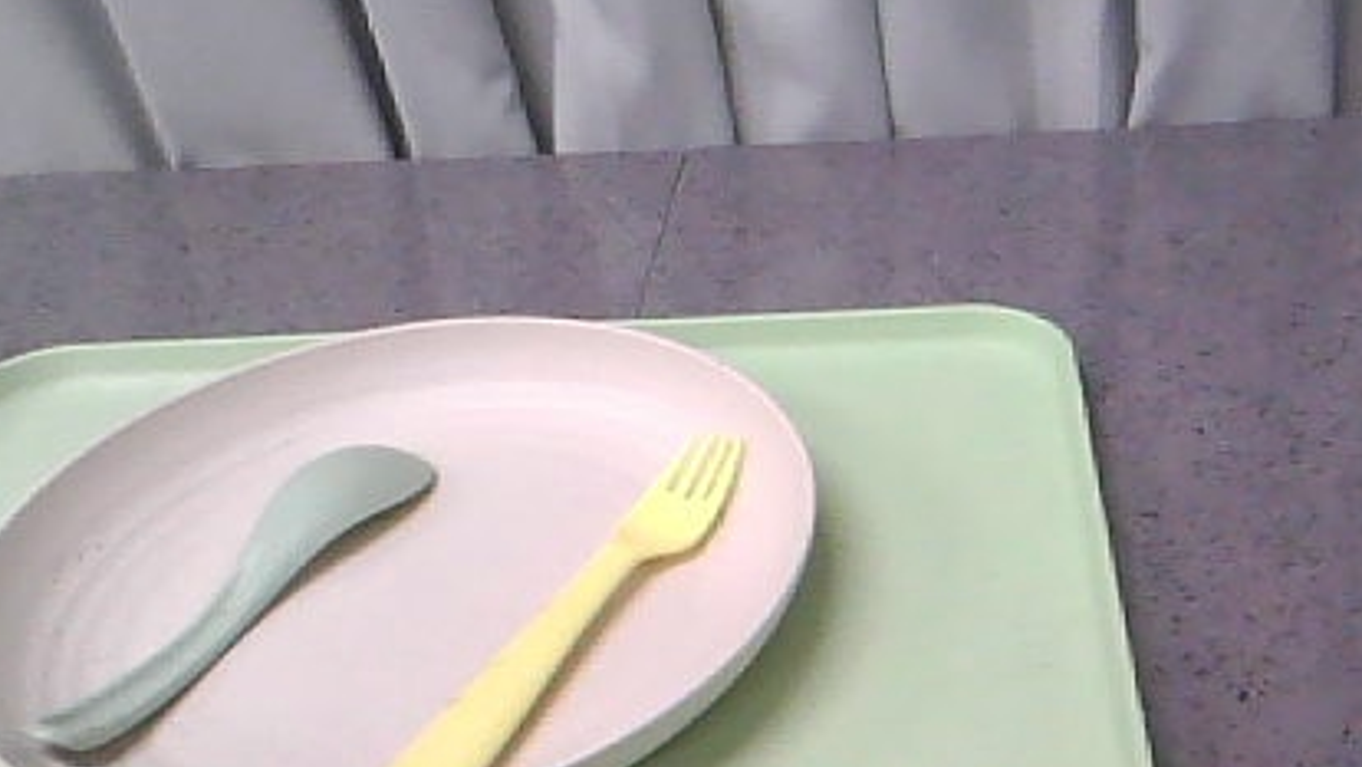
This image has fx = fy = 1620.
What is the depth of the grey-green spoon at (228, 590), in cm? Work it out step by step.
Actual size ≈ 13.1 cm
Endpoints: (46, 743), (397, 450)
Size in pixels = √((397 − 46)² + (743 − 450)²) = 457 px
Depth = focal length × actual size / size in pixels = 1620 × 13.1 / 457 = 46.4 cm
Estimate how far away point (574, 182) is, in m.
0.694
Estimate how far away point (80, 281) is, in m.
0.646
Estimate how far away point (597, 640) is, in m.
0.439
